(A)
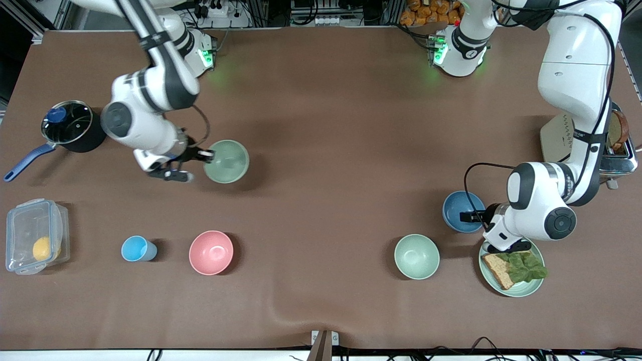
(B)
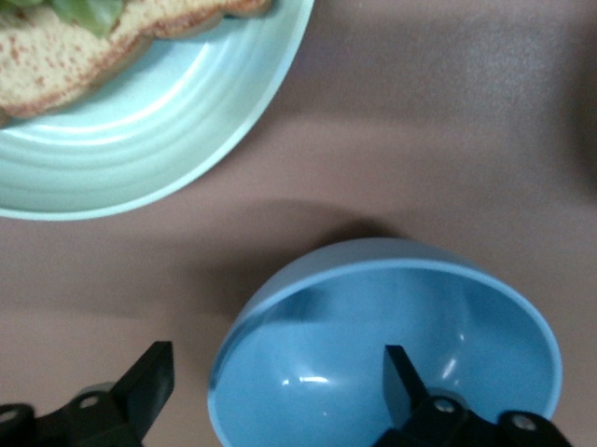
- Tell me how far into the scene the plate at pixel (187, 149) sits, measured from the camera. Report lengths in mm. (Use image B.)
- 133 mm.
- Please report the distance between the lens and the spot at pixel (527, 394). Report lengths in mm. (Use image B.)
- 144 mm.
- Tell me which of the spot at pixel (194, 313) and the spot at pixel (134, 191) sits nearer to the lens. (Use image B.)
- The spot at pixel (134, 191).
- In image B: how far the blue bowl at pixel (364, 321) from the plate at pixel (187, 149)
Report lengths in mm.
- 120 mm.
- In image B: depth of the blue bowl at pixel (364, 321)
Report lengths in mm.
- 186 mm.
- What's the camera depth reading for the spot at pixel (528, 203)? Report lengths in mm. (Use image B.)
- 165 mm.
